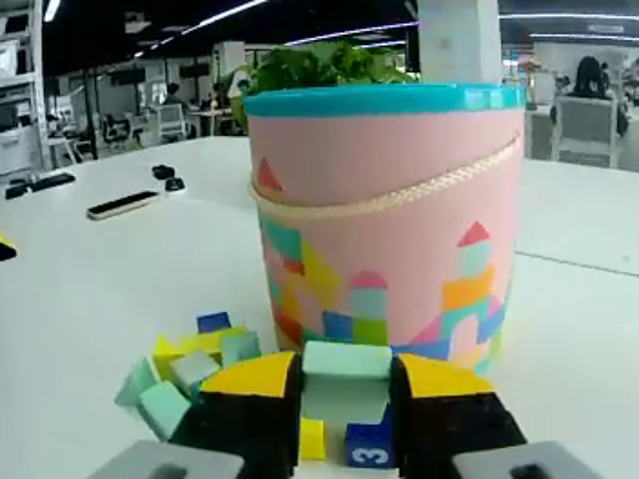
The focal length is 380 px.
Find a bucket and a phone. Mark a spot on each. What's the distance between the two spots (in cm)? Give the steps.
Bucket: pixel (383, 182), depth ≈ 18.7 cm
Phone: pixel (138, 200), depth ≈ 73.3 cm
Gap in the image plane ≈ 43.4 cm
Depth gap = 73.3 − 18.7 = 54.6 cm
Distance = √(gap in the image plane² + depth gap²) = √(43.4² + 54.6²) = 69.7 cm
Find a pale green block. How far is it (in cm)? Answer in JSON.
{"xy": [327, 358], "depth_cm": 11.6}
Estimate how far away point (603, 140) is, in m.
2.083
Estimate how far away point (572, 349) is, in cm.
24.6
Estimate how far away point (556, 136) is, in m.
2.316
